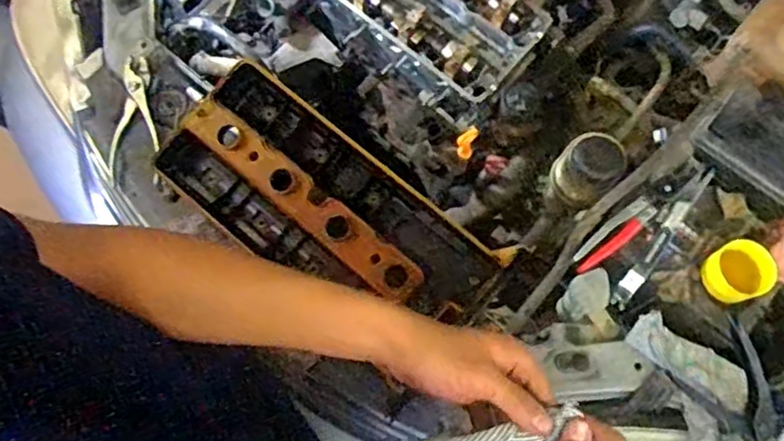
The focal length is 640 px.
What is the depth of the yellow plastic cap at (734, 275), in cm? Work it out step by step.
Edge pixels: (699, 271), (778, 271)
True size ≈ 9.8 cm
Size in pixels = 778 - 699 = 79 px
Distance = focal length * true size / size in pixels = 640 * 9.8 / 79 = 79.4 cm
